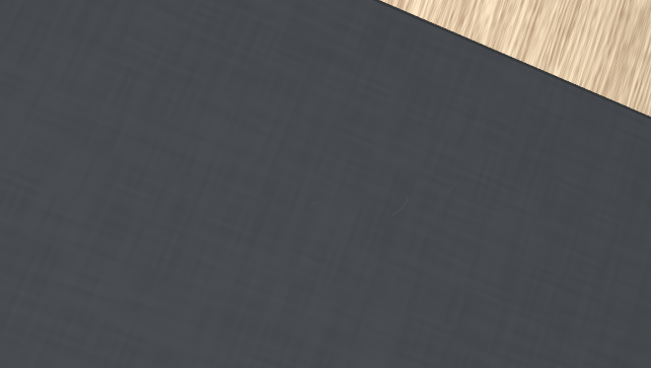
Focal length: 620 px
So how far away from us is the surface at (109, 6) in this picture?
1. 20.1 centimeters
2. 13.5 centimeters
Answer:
1
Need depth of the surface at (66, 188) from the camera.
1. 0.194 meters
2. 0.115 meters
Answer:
1
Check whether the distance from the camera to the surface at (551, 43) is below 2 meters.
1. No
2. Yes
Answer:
2
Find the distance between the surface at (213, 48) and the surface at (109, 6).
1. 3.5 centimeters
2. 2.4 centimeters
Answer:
1
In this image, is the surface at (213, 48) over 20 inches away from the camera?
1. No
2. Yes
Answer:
1
